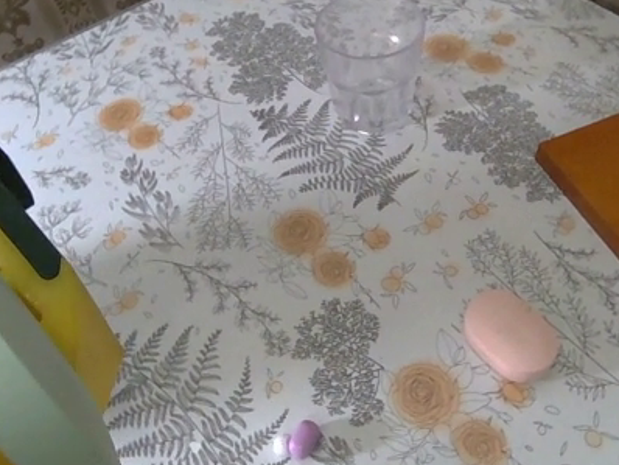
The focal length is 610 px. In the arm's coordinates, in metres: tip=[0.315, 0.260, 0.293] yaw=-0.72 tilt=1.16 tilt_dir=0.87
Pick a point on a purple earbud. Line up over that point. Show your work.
Purple earbud: pixel (304, 439)
Where the gripper would land: below the image
Error right in the image ≈ -0.037 m
Error up in the image ≈ 0.082 m
Image right, in the arm's axes = (cos(yaw), sin(yaw)) = (cos(-0.72), sin(-0.72)) = (0.752, -0.659)
Image up, in the arm's axes = (-sin(yaw), cos(yaw)) = (0.659, 0.752)
Move = error right · image right + error up · image up = -0.037 · (0.752, -0.659) + 0.082 · (0.659, 0.752) = (0.026, 0.086) m
Goal = tip + move = (0.315, 0.260) + (0.026, 0.086) = (0.341, 0.346) m
Distance to move = √(0.026² + 0.086²) = 0.090 m
Already lined up (within 0.02 m)? 0.090 ≥ 0.02, so no
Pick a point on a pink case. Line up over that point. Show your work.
Pink case: pixel (512, 335)
Where the gripper would land: below the image
Error right in the image ≈ 0.088 m
Error up in the image ≈ 0.132 m
Image right, in the arm's axes = (cos(yaw), sin(yaw)) = (cos(-0.72), sin(-0.72)) = (0.752, -0.659)
Image up, in the arm's axes = (-sin(yaw), cos(yaw)) = (0.659, 0.752)
Move = error right · image right + error up · image up = 0.088 · (0.752, -0.659) + 0.132 · (0.659, 0.752) = (0.153, 0.041) m
Goal = tip + move = (0.315, 0.260) + (0.153, 0.041) = (0.468, 0.301) m
Distance to move = √(0.153² + 0.041²) = 0.158 m
Already lined up (within 0.02 m)? 0.158 ≥ 0.02, so no
